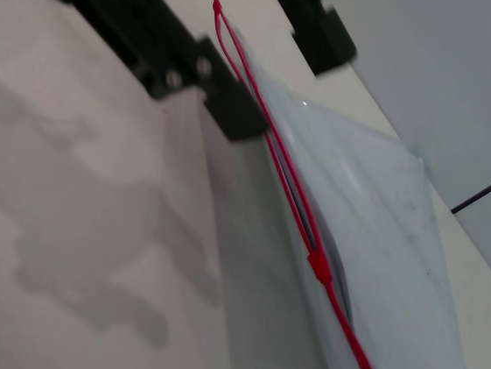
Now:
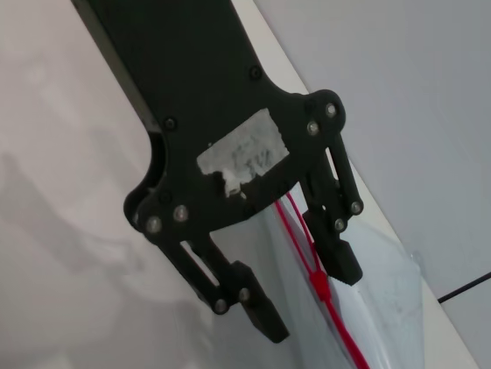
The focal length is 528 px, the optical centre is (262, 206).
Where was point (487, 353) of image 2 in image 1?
out of view
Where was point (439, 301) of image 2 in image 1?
[452, 211]
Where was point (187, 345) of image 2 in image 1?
[189, 257]
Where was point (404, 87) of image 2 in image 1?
out of view
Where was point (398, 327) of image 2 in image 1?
[410, 236]
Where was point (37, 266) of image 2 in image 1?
[21, 179]
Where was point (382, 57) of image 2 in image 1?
out of view
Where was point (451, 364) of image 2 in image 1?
[466, 271]
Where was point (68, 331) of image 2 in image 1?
[60, 243]
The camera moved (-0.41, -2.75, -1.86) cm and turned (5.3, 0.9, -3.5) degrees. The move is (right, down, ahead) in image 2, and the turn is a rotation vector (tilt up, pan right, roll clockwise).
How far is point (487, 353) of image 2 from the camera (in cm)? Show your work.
Match in image 1: out of view, so can't triangulate
Depth by eye ≈ 43.2 cm
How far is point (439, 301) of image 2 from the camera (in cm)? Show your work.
Match in image 1: (452, 211)
Lens distortion: small
With the camera's turn undone = (452, 211) rotated by (-5.3, -0.9, 3.5) degrees = (442, 271)
Parallax in y = 271 − 301 = -30 px
Pixels from centre = 271 − 206 = 65 px
Depth = (focal length × move down − pixels from centre × move ahead) ÷ parallax = (528 × (-2.75) − 65 × (-1.86)) ÷ (-30) = (-1452 − (-120.9)) ÷ (-30) = -1331.1 ÷ (-30) = 44.4 cm
